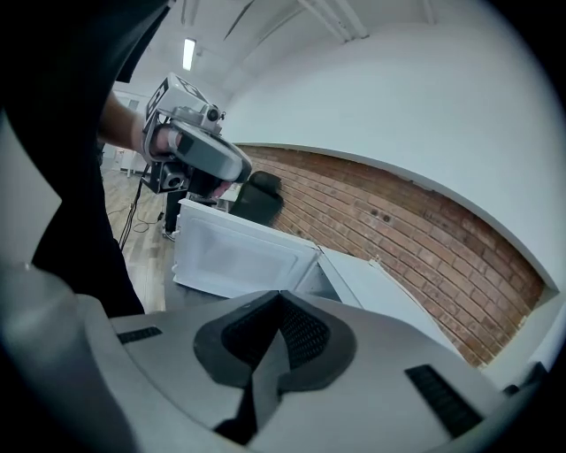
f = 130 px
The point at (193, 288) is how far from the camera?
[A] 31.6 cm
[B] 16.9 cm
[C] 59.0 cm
A
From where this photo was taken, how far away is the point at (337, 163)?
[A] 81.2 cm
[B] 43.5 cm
A
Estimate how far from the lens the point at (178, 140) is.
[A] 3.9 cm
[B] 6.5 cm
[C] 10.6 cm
C
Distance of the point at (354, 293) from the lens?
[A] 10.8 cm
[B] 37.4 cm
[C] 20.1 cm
C
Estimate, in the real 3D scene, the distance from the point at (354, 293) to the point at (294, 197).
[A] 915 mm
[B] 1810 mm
A
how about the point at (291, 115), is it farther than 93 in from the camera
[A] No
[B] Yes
A
